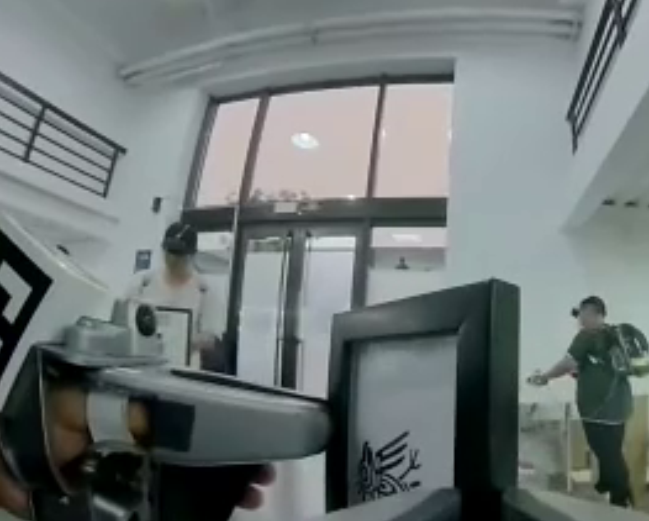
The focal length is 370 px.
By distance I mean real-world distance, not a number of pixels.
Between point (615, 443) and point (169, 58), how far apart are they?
665.1cm

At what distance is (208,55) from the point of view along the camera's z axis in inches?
200.83

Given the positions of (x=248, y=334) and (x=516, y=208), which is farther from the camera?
(x=248, y=334)

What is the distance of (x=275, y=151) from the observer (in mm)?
5008

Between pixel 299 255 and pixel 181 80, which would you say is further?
pixel 181 80

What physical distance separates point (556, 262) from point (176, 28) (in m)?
5.984

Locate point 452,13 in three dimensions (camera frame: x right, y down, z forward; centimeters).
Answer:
(117.0, -274.5, 364.0)

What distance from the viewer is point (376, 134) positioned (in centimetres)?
442.9

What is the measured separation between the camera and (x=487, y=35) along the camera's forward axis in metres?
3.821

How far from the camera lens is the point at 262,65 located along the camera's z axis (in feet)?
16.255

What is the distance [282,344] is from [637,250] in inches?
153.45

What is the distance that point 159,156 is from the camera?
5.381 meters

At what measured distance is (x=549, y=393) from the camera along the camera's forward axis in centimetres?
274.4

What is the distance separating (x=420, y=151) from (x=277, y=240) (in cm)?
193.3

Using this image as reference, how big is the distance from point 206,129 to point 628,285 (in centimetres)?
571.1

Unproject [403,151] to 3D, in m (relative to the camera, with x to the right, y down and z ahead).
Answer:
(0.843, -1.261, 4.256)

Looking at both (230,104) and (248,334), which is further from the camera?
(230,104)

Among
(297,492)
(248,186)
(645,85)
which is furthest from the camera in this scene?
(248,186)

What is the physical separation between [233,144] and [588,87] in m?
4.398

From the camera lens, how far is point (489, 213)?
11.264 ft

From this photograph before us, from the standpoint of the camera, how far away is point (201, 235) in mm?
5141

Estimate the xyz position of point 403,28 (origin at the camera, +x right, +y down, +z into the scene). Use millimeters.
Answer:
(719, -2697, 4046)

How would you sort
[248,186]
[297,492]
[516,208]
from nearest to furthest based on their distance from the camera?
[297,492] → [516,208] → [248,186]
